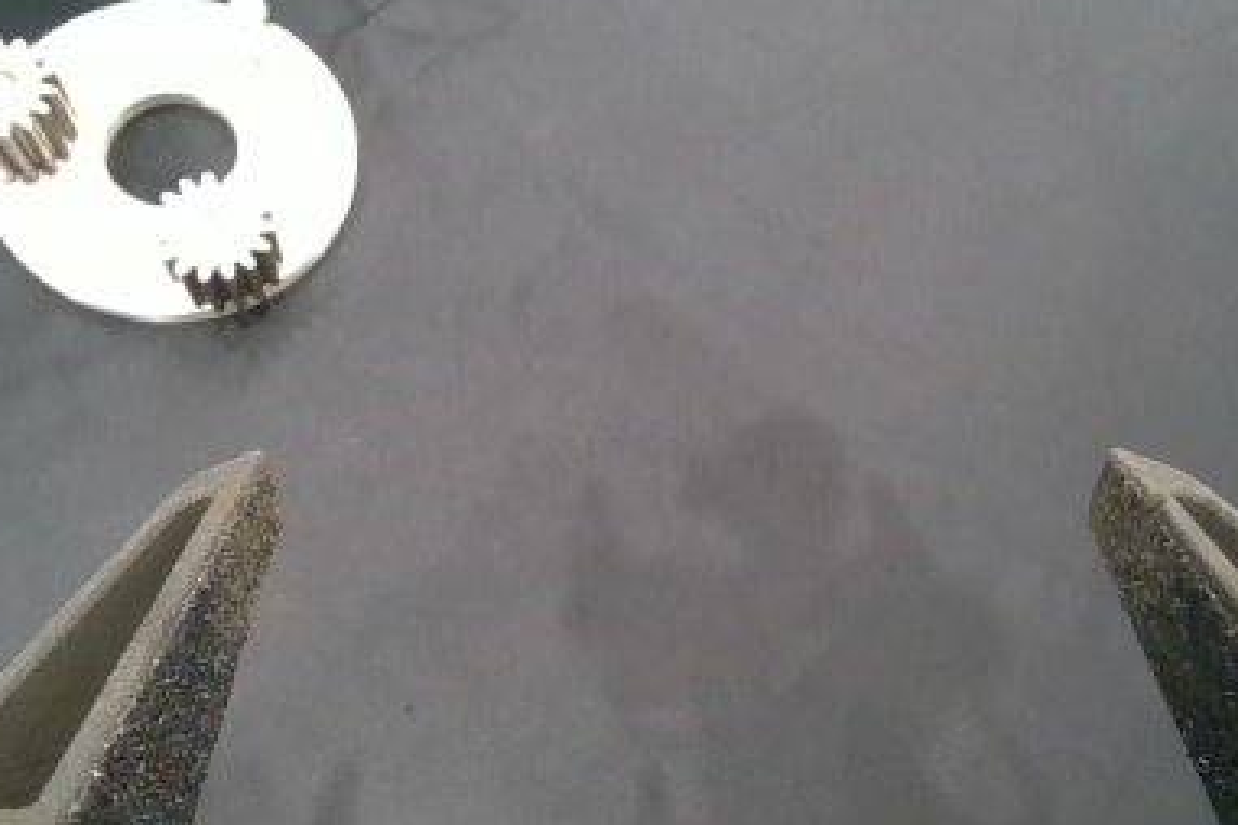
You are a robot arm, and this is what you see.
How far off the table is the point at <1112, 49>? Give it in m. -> 0.000
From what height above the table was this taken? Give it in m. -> 0.374
